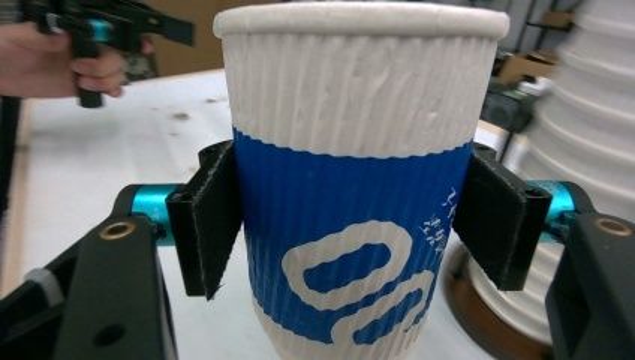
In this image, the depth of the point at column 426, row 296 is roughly 0.091 meters.
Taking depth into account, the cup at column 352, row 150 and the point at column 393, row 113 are 0.011 meters apart.
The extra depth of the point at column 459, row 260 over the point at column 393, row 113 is 0.163 meters.
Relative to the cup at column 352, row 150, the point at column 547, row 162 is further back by 0.086 meters.
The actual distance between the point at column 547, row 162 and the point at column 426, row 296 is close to 0.106 meters.
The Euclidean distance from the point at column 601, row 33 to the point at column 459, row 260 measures 0.151 meters.
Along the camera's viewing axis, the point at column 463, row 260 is 0.218 meters out.
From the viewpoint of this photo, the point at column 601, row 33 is 0.125 meters away.
